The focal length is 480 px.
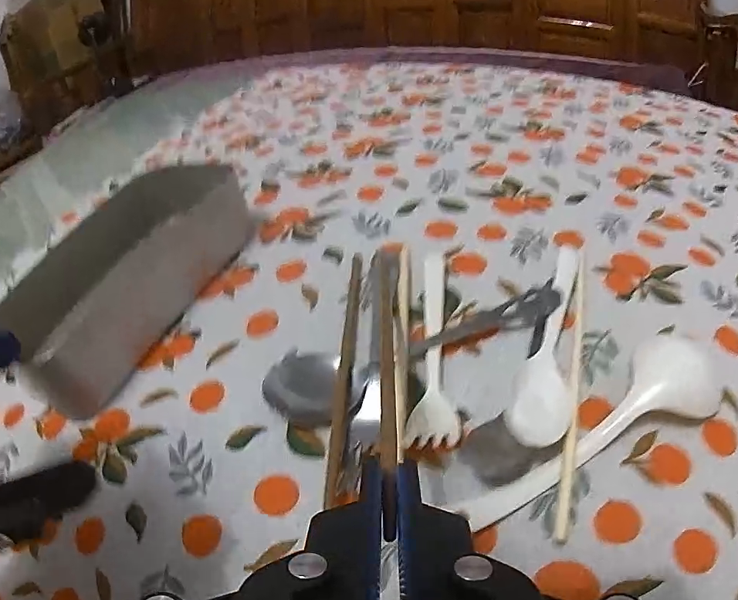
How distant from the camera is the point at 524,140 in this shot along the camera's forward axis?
418mm

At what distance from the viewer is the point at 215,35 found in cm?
152.4

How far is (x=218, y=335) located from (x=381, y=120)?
325 mm

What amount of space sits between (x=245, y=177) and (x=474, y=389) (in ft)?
1.065

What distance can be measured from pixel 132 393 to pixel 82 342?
0.046m

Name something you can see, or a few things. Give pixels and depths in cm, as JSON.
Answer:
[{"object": "white fork", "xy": [431, 406], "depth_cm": 21.6}, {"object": "white ladle", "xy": [669, 375], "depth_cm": 18.7}, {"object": "white spoon", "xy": [537, 398], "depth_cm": 20.2}, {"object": "metal spoon", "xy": [299, 383], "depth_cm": 24.0}]

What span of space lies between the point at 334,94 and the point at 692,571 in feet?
2.059

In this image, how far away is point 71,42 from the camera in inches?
59.28

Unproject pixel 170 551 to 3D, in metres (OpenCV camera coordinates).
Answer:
(-0.092, 0.111, 0.181)

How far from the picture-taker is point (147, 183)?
0.378m

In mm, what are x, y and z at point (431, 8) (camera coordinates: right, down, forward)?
(166, -831, 1158)

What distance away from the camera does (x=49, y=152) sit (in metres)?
0.807

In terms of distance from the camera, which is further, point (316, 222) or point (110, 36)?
point (110, 36)

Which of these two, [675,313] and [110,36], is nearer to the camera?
[675,313]

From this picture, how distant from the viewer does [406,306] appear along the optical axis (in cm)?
27.1

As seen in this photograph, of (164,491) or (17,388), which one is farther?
(17,388)

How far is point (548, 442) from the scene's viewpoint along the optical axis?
7.22 inches

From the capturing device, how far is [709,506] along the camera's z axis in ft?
0.501
